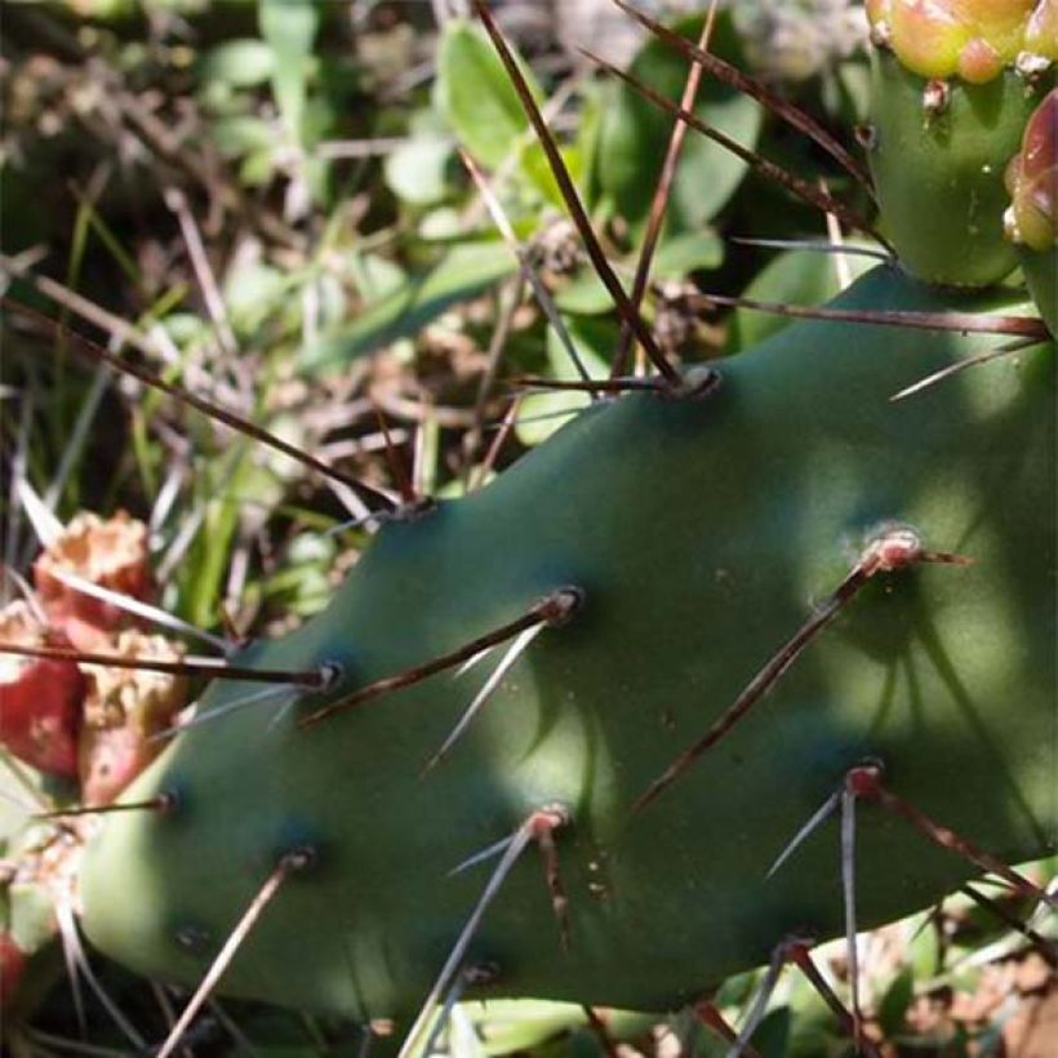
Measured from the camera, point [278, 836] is 13.7 in away.
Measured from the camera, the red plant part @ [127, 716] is 15.8 in away.
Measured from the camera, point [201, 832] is 14.1 in away.
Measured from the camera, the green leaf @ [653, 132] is 18.8 in away.
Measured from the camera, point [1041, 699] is 12.2 in away.
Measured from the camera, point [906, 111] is 11.7 in away.
